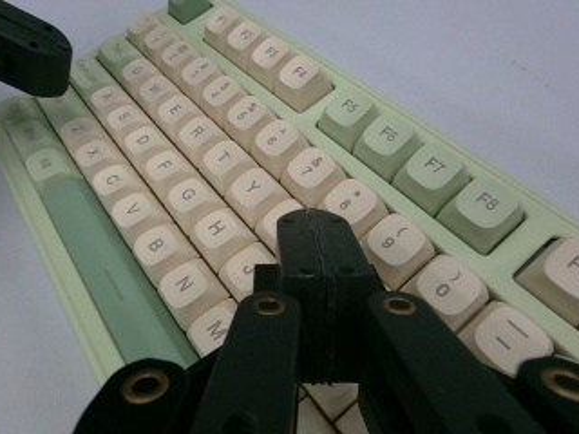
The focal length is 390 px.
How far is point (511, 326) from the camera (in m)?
0.10
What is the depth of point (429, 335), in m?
0.06
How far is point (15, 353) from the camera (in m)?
0.15
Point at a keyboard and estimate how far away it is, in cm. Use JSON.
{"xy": [397, 136], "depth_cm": 13.2}
